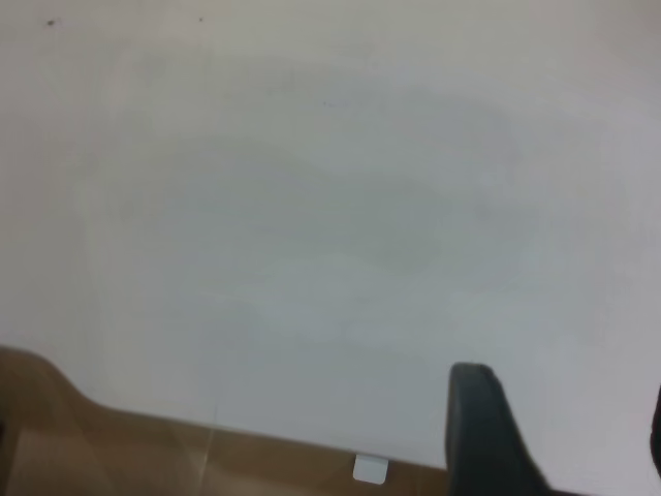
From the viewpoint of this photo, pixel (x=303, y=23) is 502 millimetres away.
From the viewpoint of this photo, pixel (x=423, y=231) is 447 millimetres away.
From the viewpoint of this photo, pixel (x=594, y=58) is 511 millimetres away.
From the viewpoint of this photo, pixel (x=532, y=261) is 445 millimetres away.
